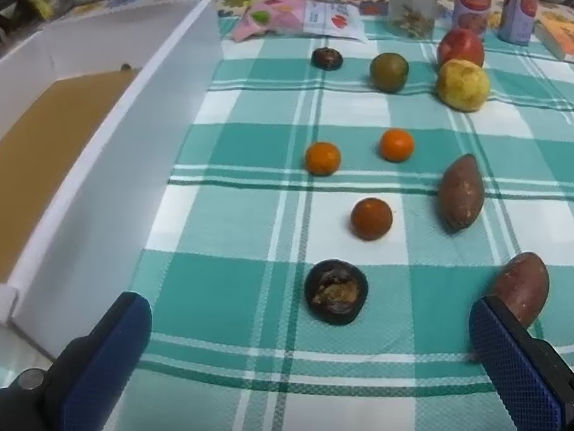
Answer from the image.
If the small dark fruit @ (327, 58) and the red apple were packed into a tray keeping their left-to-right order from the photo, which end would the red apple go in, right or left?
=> right
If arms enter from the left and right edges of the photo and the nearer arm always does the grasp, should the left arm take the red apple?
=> no
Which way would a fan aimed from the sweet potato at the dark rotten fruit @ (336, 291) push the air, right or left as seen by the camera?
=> left
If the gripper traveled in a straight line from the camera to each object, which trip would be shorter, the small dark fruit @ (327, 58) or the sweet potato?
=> the sweet potato
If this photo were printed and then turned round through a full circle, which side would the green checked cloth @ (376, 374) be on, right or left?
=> right
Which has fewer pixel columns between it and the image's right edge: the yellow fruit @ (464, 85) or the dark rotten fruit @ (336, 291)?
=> the yellow fruit
